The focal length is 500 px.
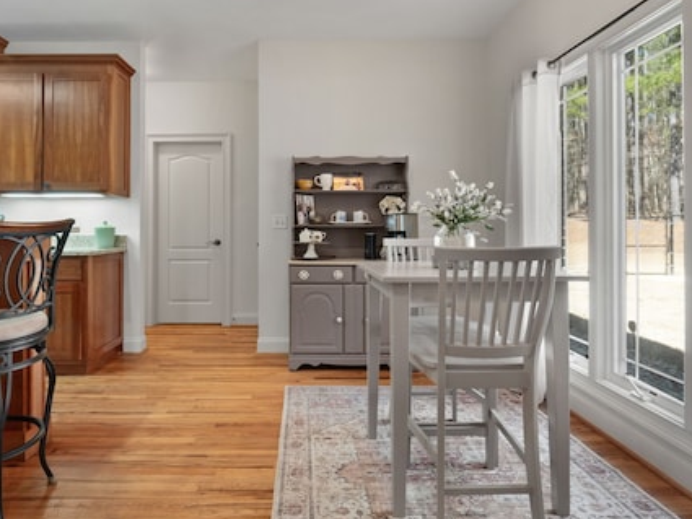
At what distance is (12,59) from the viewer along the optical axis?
3708 mm

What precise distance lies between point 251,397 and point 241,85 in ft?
11.9

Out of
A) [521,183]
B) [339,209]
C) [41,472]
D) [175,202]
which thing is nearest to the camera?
[41,472]

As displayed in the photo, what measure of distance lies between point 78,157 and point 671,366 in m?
4.06

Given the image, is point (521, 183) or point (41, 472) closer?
point (41, 472)

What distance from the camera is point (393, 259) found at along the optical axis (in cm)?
314

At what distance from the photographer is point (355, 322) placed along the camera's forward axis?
3.95 metres

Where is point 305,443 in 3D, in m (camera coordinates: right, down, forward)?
(-0.21, 0.91, 2.57)

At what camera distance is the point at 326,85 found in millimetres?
4325

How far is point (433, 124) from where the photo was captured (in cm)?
445

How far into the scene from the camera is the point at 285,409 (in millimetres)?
3064

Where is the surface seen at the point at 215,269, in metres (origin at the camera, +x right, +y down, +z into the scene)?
(-1.48, 0.10, 5.62)

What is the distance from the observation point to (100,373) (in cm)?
373

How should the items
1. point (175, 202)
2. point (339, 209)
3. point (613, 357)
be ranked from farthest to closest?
point (175, 202) > point (339, 209) > point (613, 357)

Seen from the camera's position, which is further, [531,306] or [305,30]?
[305,30]

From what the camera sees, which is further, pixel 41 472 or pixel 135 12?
pixel 135 12

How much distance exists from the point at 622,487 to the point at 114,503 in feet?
6.72

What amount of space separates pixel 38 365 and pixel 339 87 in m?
3.17

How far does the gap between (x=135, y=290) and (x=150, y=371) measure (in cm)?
87

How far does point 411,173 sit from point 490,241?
0.89 m

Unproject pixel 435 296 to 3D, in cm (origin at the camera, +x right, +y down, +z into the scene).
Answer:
(35, 14, 206)

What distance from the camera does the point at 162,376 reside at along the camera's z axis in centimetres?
370

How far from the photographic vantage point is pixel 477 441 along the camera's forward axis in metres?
2.65
